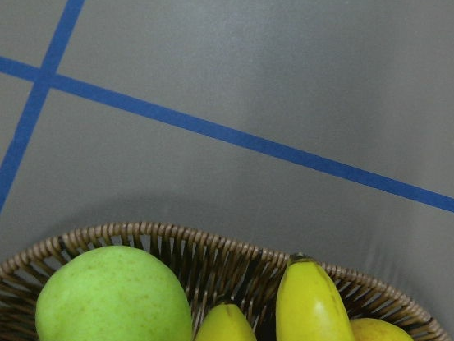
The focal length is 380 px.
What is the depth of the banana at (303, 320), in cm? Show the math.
Real size ≈ 2.7 cm
Edge pixels: (276, 324), (347, 314)
Apparent size = √((347 - 276)² + (324 - 314)²) = 72 px
Depth = focal length × real size / apparent size = 380 × 2.7 / 72 = 14.2 cm
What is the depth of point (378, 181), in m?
0.258
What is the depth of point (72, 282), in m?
0.156
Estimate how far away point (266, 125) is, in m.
0.249
